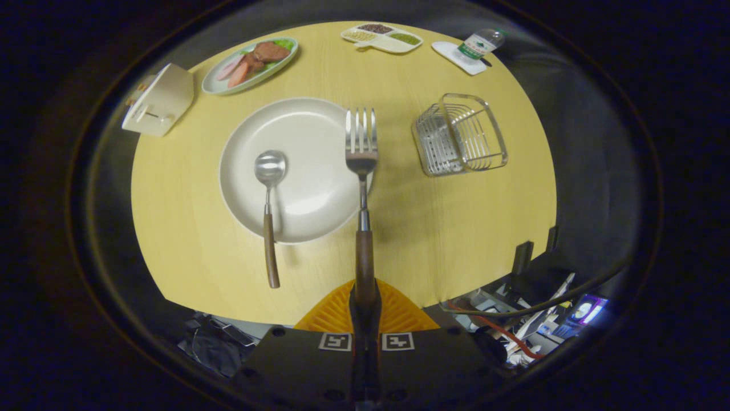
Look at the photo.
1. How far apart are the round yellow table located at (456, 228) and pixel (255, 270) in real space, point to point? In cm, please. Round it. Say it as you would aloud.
Thirty-two centimetres
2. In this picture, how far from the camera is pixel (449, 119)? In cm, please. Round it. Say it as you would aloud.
Fifteen centimetres
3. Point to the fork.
(361, 165)
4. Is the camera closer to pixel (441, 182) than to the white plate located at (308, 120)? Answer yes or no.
No
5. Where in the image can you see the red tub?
Not in the image
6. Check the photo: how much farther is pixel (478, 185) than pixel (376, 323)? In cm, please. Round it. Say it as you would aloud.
Nineteen centimetres
